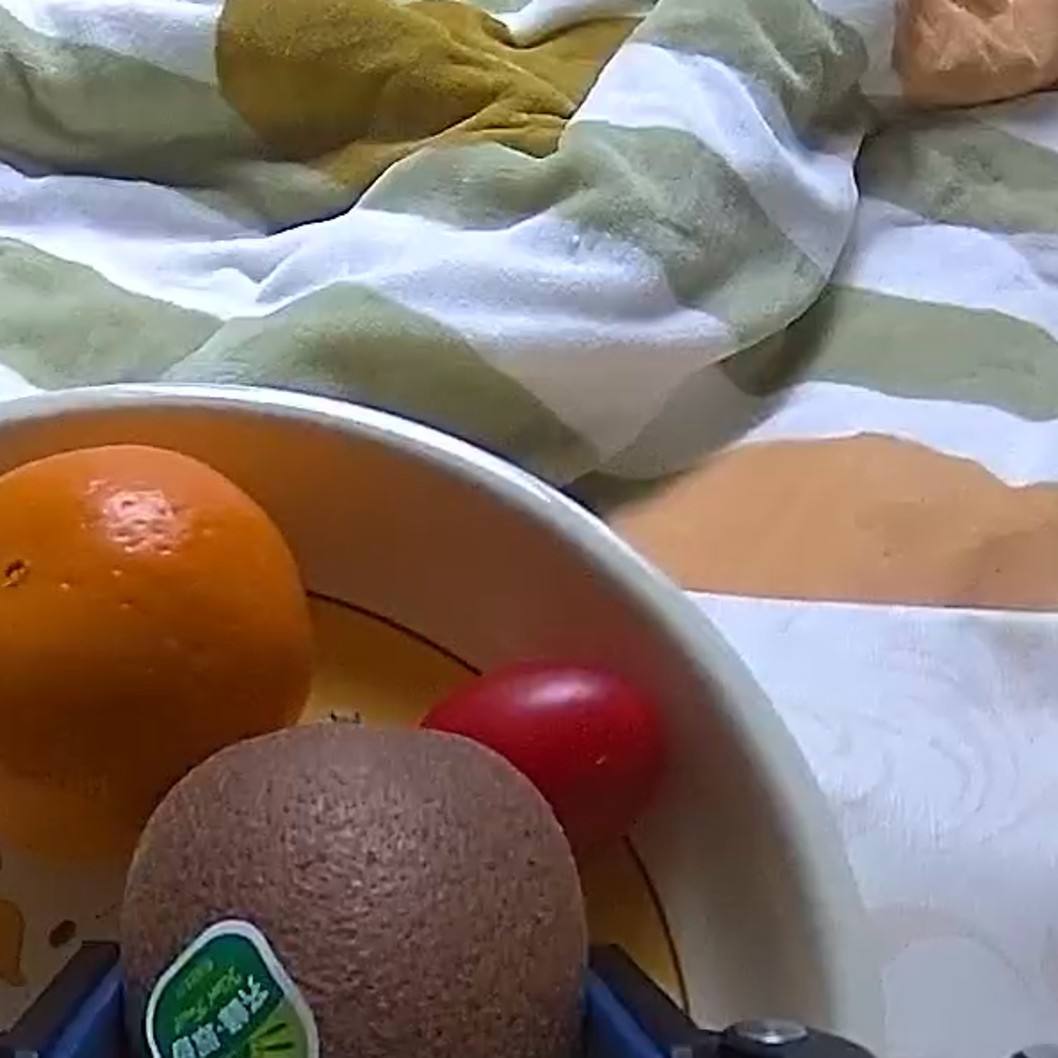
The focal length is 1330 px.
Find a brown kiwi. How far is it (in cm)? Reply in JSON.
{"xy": [398, 868], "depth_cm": 11.7}
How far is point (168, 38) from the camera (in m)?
0.536
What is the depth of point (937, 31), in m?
0.546
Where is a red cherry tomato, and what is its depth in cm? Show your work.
Pixel: (576, 731)
Endpoints: (490, 673), (647, 801)
Span in the image = sqrt((647 - 490)**2 + (801 - 673)**2) = 203 px
Physical span ~ 2.8 cm
Distance from the camera = focal length * physical span / span in the image = 1330 * 2.8 / 203 = 18.3 cm
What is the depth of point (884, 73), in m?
0.535
